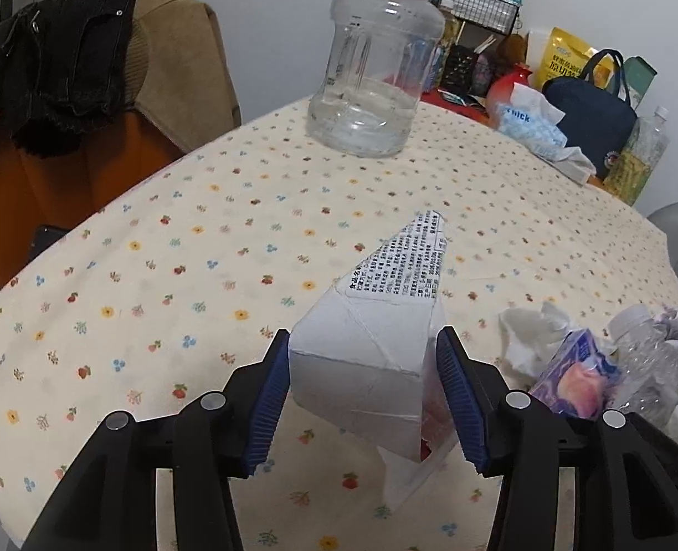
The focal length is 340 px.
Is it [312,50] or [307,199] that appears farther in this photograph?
[312,50]

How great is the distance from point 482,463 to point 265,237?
20.0cm

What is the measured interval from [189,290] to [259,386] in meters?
0.121

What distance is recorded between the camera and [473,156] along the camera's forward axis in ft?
1.383

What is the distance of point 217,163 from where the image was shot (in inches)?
10.95

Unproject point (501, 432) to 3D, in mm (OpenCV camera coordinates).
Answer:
(37, 38, 68)

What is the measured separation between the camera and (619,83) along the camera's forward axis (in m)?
0.499

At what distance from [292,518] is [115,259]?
0.582 feet

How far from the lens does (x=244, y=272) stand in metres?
0.207

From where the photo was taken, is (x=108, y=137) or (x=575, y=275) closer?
(x=575, y=275)

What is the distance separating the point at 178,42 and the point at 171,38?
0.015m

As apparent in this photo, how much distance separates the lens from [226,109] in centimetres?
43.5

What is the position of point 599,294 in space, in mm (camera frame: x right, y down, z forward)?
(258, 24, 268)

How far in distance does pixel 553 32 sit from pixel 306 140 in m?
0.739

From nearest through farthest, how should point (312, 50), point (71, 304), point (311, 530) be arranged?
point (311, 530)
point (71, 304)
point (312, 50)

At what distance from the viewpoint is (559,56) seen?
0.576 m

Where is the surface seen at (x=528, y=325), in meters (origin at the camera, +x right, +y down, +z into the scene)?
(0.126, 0.035, 0.202)

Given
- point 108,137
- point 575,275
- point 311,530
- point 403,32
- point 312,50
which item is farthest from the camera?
point 312,50

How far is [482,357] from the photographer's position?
0.195m

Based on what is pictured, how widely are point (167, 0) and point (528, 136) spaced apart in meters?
0.644

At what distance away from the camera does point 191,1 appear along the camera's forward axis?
0.351m

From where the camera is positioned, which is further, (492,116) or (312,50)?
(312,50)

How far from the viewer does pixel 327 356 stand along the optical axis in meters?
0.115
